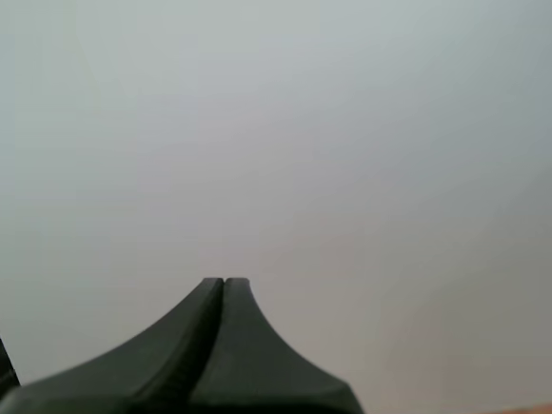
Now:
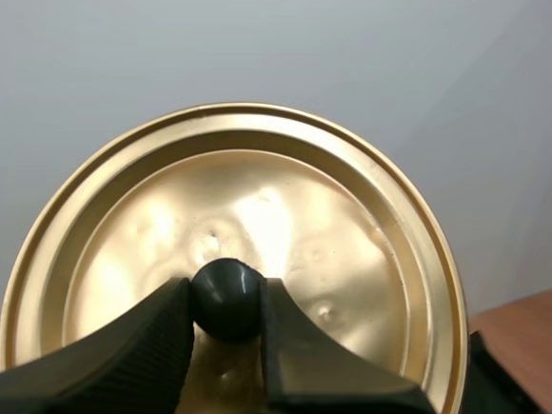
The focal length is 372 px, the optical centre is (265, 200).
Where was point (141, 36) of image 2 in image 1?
[284, 28]
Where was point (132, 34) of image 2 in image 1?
[277, 27]
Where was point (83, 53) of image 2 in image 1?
[235, 50]
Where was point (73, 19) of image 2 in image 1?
[228, 21]
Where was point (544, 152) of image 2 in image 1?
out of view
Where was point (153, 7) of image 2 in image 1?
out of view
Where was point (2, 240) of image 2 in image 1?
[163, 227]
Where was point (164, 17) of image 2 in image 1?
[305, 8]
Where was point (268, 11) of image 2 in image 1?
out of view
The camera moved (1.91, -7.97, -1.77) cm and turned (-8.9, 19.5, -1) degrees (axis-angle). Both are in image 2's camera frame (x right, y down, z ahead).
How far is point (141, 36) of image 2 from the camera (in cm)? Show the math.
Match in image 1: (284, 28)
Lens distortion: small
Without the rotation = (284, 28) rotated by (8.9, -19.5, 1) degrees = (154, -59)
Shift in y = -59 - 36 = -95 px
Pixels from centre = -59 - 200 = -259 px
Depth = (focal length * move down - pixels from centre * move ahead) / shift = (372 * (-7.97) - (-259) * (-1.77)) / (-95) = (-2964.84 - 458.43) / (-95) = -3423.27 / (-95) = 36.0 cm
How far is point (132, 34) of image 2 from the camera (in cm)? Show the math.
Match in image 1: (277, 27)
Lens distortion: small
Without the rotation = (277, 27) rotated by (8.9, -19.5, 1) degrees = (145, -62)
Shift in y = -62 - 34 = -96 px
Pixels from centre = -62 - 200 = -262 px
Depth = (focal length * move down - pixels from centre * move ahead) / shift = (372 * (-7.97) - (-262) * (-1.77)) / (-96) = (-2964.84 - 463.74) / (-96) = -3428.58 / (-96) = 35.7 cm
